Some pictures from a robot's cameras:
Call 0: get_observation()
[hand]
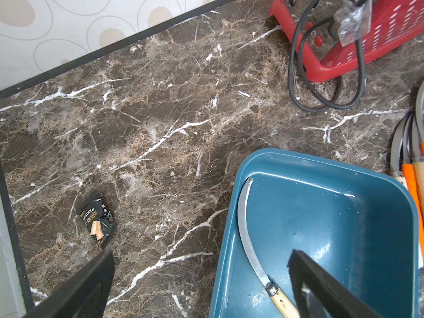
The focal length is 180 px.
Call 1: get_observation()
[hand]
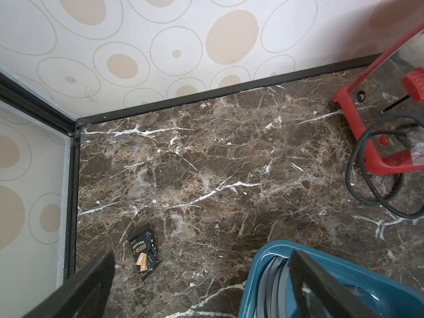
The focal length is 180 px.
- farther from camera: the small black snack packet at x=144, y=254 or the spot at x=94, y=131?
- The spot at x=94, y=131 is further away.
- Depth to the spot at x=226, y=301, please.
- Around 31.4 cm.
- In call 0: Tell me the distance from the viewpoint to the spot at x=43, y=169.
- 31.4 cm from the camera.
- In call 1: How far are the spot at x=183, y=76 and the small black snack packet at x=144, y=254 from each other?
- About 35.9 cm apart.
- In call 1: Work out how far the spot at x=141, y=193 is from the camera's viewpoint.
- Approximately 37.1 cm.
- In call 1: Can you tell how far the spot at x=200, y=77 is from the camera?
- Approximately 42.0 cm.
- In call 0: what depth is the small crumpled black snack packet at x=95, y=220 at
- The camera is 28.3 cm from the small crumpled black snack packet at x=95, y=220.
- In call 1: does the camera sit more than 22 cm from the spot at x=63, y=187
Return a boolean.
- True
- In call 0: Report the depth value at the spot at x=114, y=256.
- Roughly 29.5 cm from the viewpoint.
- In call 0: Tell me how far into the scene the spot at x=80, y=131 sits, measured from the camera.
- 32.7 cm.
